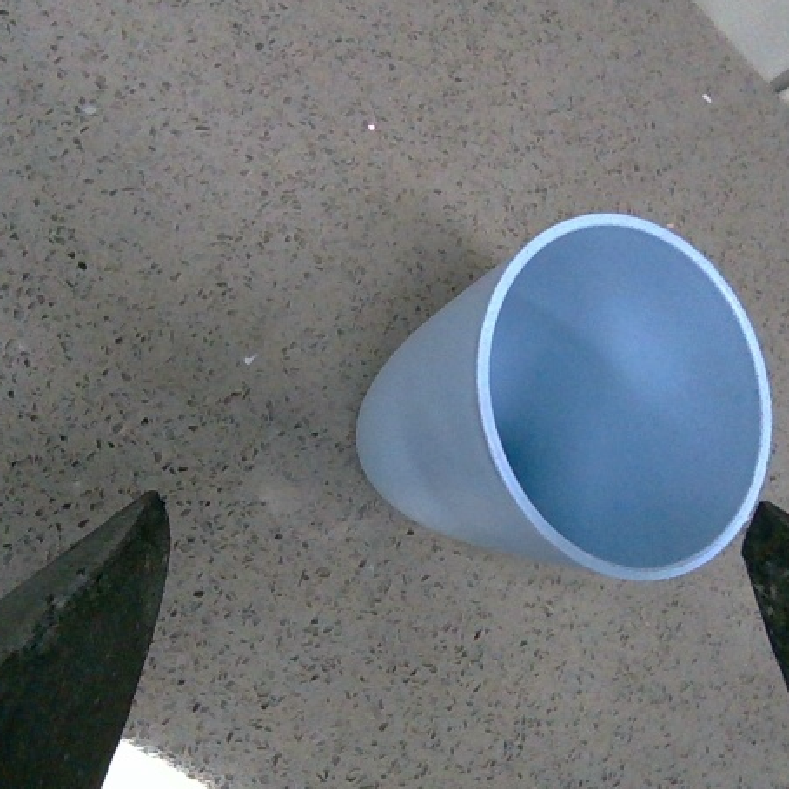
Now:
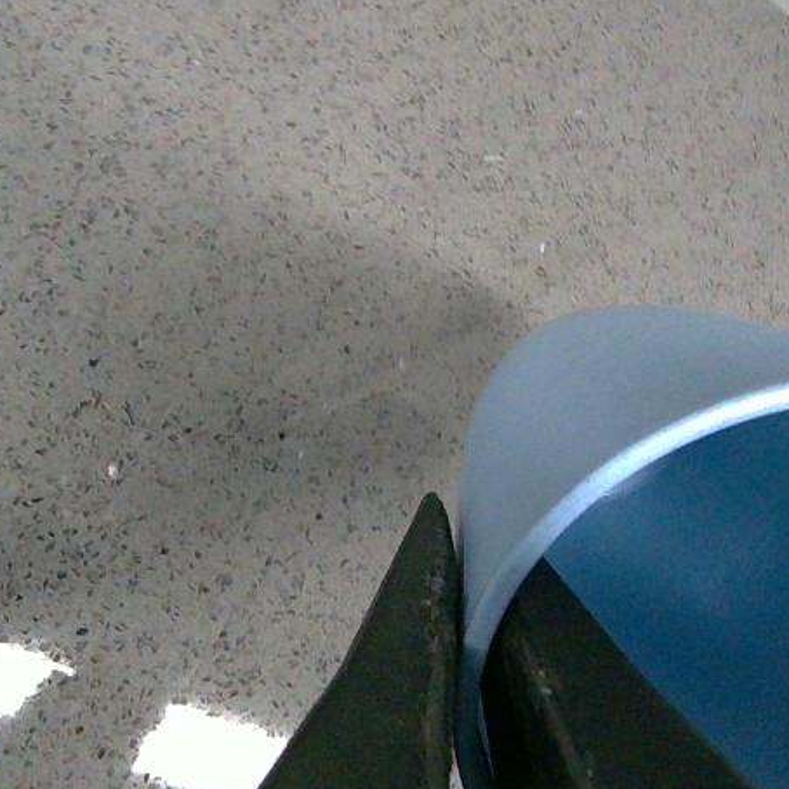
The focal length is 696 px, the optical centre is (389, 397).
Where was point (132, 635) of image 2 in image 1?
[244, 604]
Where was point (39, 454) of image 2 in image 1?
[195, 429]
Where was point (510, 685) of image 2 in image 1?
on the gripper
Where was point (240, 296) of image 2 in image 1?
[378, 327]
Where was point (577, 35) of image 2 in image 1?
[678, 161]
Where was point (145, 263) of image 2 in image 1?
[306, 284]
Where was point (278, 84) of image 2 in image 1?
[434, 157]
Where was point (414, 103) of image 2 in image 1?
[540, 193]
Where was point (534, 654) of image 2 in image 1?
on the gripper
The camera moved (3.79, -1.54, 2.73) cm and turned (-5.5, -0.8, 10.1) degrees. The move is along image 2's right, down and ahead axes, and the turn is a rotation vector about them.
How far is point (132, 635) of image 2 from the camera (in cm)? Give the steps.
Same point in image 1: (244, 604)
Lens distortion: small
Corrected for the turn = (244, 604) rotated by (5.5, 0.8, -10.1) degrees = (289, 554)
Disparity in x = 289 − 132 = 157 px
Pixels from centre = 289 − 389 = -100 px
Depth = (focal length × move right − pixels from centre × move ahead) ÷ disparity = (696 × 3.79 − (-100) × 2.73) ÷ 157 = (2637.84 − (-273)) ÷ 157 = 2910.84 ÷ 157 = 18.5 cm
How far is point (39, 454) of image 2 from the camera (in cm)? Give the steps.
Same point in image 1: (195, 429)
Lens distortion: small
Corrected for the turn = (195, 429) rotated by (5.5, 0.8, -10.1) degrees = (208, 395)
Disparity in x = 208 − 39 = 169 px
Pixels from centre = 208 − 389 = -181 px
Depth = (focal length × move right − pixels from centre × move ahead) ÷ disparity = (696 × 3.79 − (-181) × 2.73) ÷ 169 = (2637.84 − (-494.13)) ÷ 169 = 3131.97 ÷ 169 = 18.5 cm
